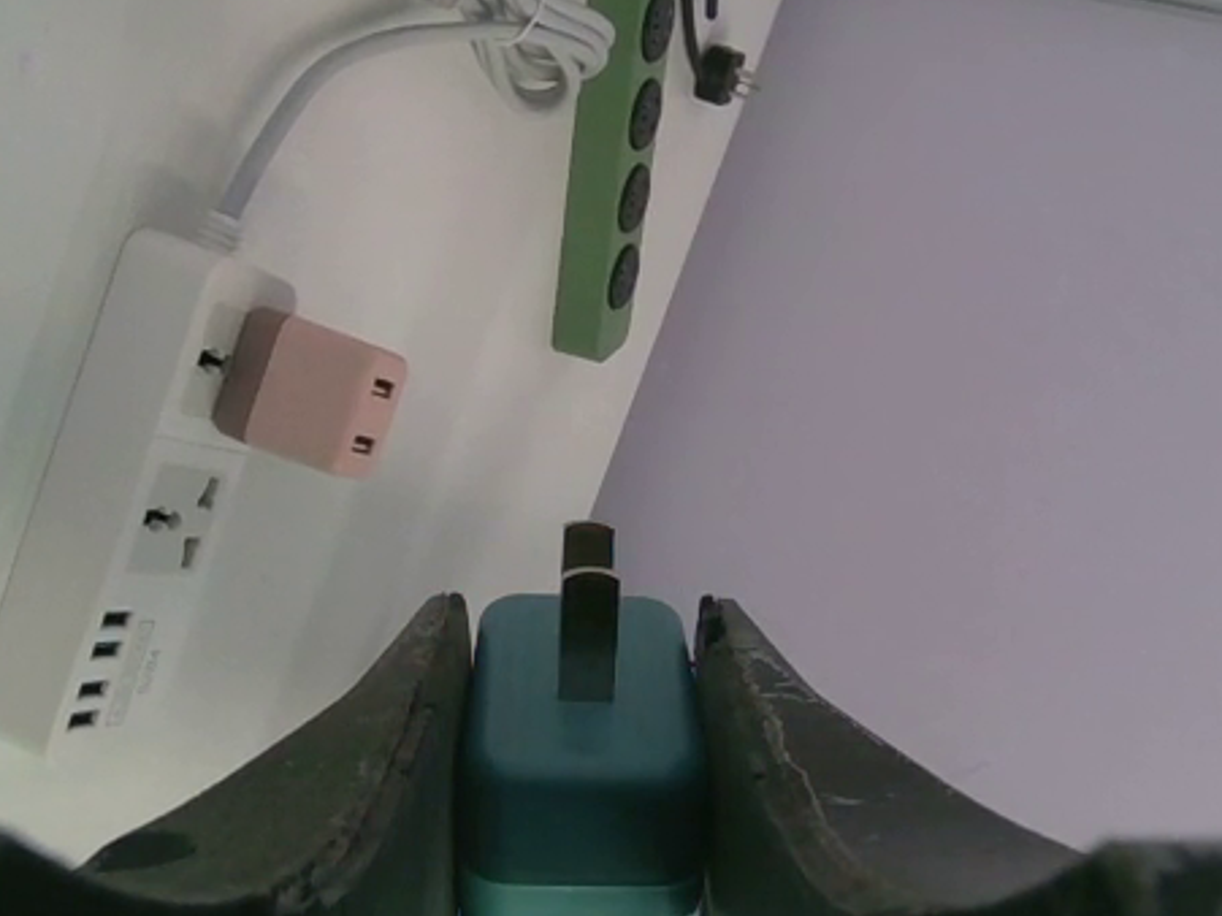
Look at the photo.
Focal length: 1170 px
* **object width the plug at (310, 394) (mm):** 53
